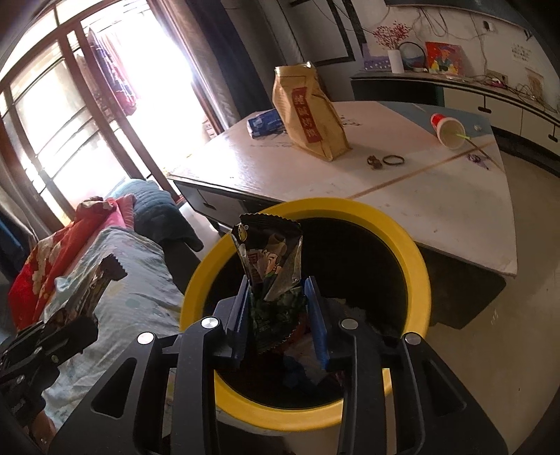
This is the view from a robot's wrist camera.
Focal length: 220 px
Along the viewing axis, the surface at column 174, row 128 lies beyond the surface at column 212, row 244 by 1.01m.
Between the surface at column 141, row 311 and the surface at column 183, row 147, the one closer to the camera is the surface at column 141, row 311.
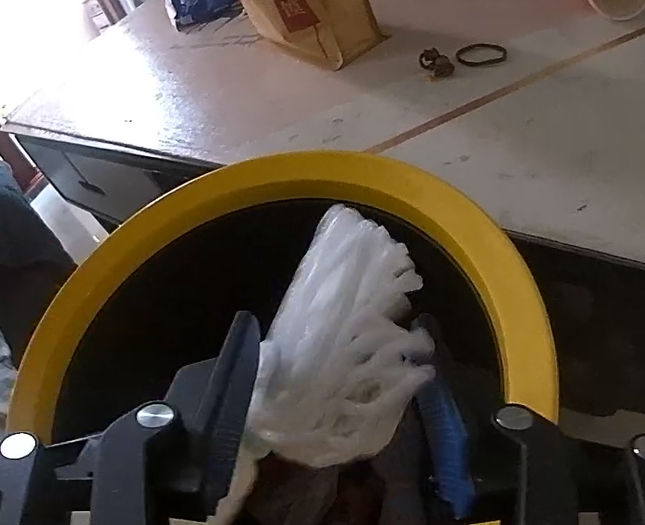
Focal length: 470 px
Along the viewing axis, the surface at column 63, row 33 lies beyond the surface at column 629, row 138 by 1.96m.
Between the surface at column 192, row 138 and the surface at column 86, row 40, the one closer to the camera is the surface at column 192, row 138.
